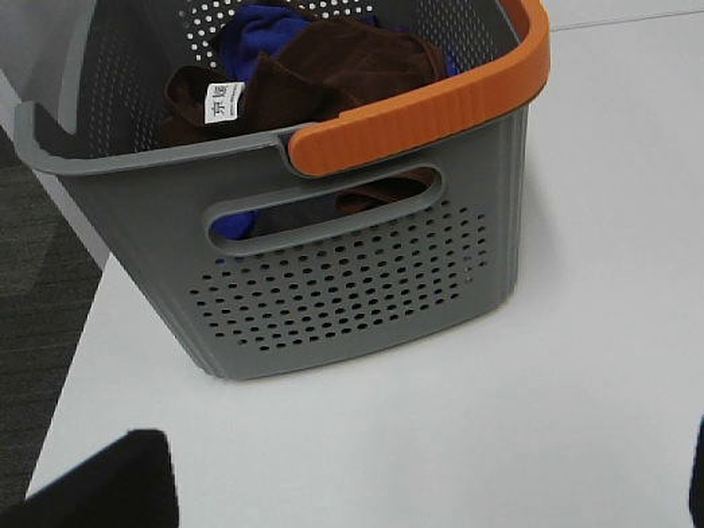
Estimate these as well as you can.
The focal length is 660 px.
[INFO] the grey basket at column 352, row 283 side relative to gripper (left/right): left
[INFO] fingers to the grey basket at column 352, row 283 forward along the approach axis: 0.261 meters
